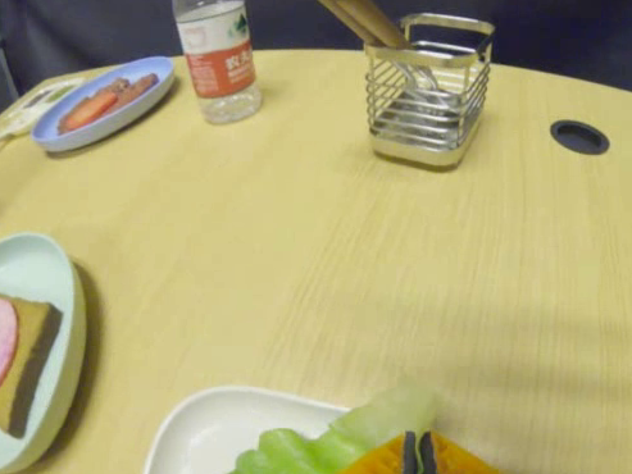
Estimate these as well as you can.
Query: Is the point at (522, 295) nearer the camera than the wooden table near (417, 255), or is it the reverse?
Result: the point at (522, 295)
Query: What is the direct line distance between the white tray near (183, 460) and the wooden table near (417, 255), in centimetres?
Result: 19.2 cm
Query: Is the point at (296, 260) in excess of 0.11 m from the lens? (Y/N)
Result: Y
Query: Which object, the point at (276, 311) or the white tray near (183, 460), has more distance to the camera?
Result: the point at (276, 311)
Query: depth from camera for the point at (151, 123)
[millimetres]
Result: 451 mm
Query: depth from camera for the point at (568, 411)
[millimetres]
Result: 158 mm
